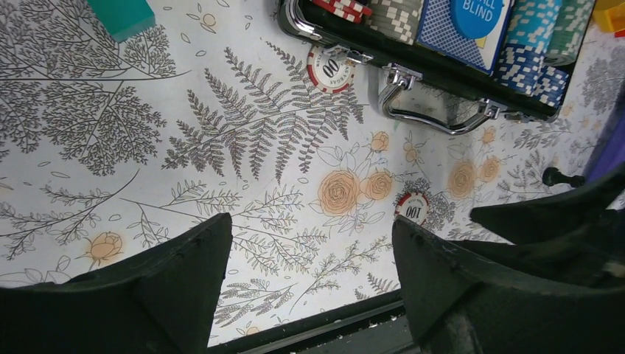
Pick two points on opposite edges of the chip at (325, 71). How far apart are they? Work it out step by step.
Physical span ≈ 3.9 cm
Edge pixels: (307, 61), (350, 84)
Apparent span = sqrt((350 - 307)^2 + (84 - 61)^2) = 49 px
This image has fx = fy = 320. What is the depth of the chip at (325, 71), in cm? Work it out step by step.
Depth = focal length * physical span / apparent span = 320 * 3.9 / 49 = 25.5 cm
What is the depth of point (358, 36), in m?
0.204
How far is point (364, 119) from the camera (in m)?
0.266
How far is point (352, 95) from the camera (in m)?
0.256
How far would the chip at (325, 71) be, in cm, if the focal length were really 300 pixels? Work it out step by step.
Depth = focal length * physical span / apparent span = 300 * 3.9 / 49 = 23.9 cm
